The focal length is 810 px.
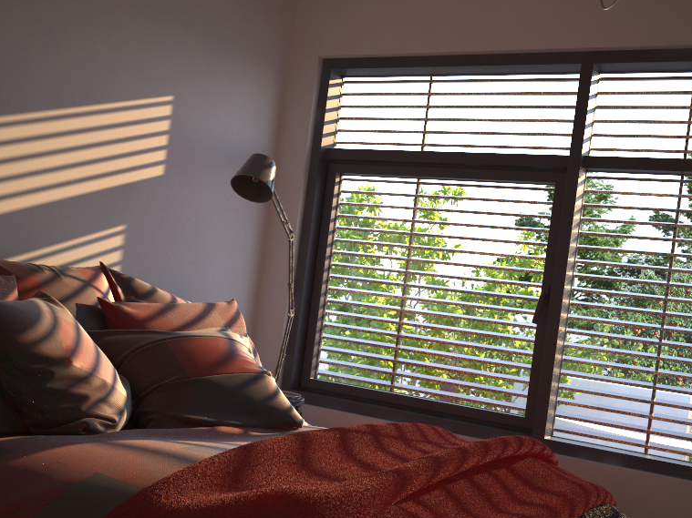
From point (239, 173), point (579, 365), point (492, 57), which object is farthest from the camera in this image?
point (492, 57)

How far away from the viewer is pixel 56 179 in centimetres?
339

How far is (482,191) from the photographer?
4.23m

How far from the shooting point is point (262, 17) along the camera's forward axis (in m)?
4.47

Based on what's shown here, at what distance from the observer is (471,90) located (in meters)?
4.32

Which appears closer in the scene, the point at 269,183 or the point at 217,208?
the point at 269,183

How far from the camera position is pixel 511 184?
4155 mm

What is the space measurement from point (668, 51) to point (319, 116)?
1.88 metres

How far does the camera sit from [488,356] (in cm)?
411

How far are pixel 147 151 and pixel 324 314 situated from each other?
1388 millimetres

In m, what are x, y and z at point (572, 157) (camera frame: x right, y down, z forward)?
(1.09, -0.49, 3.89)

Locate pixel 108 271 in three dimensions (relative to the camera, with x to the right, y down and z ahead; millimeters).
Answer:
(-972, 55, 3372)

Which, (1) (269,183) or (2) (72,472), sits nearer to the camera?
(2) (72,472)

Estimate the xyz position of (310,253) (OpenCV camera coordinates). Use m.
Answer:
(-0.20, -0.03, 4.60)

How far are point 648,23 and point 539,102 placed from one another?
64 centimetres

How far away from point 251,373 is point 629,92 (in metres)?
2.35

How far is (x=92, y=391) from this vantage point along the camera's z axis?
94.8 inches

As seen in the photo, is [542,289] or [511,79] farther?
[511,79]

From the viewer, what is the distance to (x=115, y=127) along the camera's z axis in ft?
11.9

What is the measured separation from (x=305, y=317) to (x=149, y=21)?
176 centimetres

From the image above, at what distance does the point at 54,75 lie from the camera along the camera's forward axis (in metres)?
3.35

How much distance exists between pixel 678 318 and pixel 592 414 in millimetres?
614

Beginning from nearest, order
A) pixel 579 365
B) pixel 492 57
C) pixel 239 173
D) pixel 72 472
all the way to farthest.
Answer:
1. pixel 72 472
2. pixel 239 173
3. pixel 579 365
4. pixel 492 57
